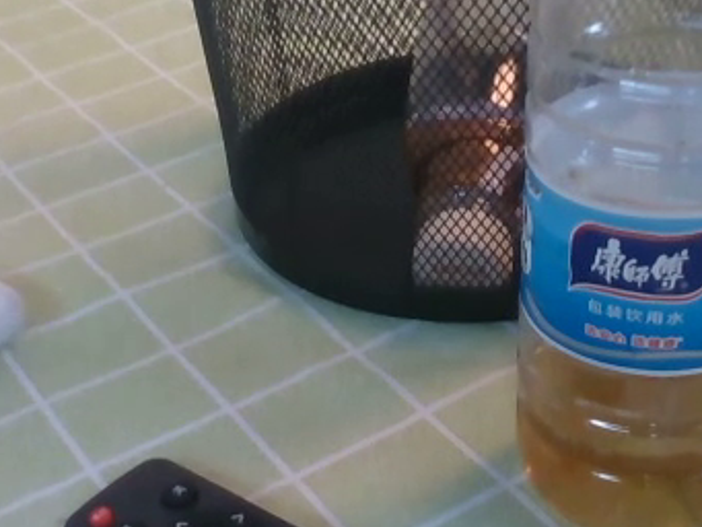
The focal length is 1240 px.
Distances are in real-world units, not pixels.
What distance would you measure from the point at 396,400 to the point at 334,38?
0.115 meters

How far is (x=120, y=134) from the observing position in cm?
56.2

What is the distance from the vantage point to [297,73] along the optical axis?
410 mm

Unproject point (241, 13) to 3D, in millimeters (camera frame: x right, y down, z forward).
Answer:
(-35, -81, 410)

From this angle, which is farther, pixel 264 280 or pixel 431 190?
pixel 264 280

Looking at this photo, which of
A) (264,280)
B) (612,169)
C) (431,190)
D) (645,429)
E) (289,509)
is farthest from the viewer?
(264,280)

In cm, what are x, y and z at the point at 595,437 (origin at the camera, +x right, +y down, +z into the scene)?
(6.2, 4.4, 31.4)

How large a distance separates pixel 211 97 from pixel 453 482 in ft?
0.932

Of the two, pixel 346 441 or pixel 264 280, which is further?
pixel 264 280

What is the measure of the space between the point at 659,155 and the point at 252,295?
20.8 cm

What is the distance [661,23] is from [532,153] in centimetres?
4.6

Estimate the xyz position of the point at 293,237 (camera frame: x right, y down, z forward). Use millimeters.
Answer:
(-20, -9, 441)

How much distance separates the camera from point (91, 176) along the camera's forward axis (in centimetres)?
53.1

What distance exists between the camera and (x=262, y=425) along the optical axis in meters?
0.386

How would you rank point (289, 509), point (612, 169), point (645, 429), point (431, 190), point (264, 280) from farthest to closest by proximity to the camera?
point (264, 280)
point (431, 190)
point (289, 509)
point (645, 429)
point (612, 169)

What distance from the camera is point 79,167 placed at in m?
0.539

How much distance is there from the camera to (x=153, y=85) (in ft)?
1.975

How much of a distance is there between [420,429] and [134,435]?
0.090 meters

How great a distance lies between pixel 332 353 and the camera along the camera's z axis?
415 mm

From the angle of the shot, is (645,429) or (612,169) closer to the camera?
(612,169)

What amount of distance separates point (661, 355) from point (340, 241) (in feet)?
0.513

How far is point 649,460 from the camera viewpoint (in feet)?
1.031

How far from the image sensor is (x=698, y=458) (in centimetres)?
31.5
